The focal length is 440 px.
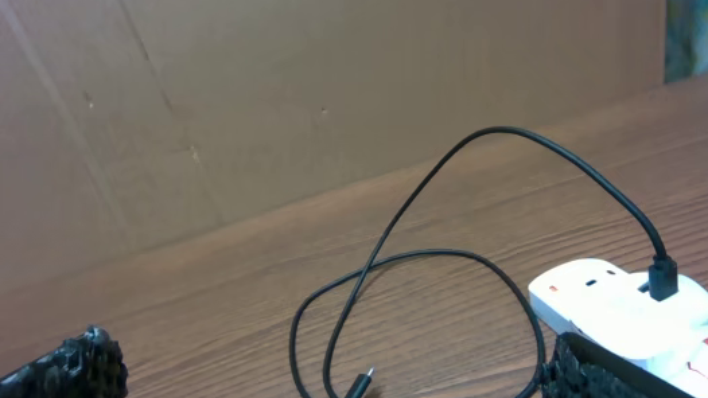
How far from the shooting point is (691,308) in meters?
0.24

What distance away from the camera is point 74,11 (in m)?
0.53

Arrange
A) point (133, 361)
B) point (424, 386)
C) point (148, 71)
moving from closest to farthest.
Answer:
1. point (424, 386)
2. point (133, 361)
3. point (148, 71)

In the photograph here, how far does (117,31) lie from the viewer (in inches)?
21.32

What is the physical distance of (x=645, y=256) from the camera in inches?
14.22

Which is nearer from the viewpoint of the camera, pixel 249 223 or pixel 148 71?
pixel 148 71

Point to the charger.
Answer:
(504, 131)

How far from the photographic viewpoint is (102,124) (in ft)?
1.92

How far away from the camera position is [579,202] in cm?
44.8

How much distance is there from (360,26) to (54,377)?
56.1cm

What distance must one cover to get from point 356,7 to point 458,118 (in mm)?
210

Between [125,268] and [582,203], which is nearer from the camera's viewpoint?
[582,203]

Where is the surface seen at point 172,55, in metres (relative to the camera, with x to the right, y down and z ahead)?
(-0.237, -0.188, 0.559)

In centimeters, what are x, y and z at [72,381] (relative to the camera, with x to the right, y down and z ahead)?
(-5.0, 3.2, 7.5)

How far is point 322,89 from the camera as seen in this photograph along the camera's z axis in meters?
0.59

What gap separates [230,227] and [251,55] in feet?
0.81

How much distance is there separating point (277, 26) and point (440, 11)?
0.21 m

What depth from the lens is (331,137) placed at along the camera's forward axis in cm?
62.2
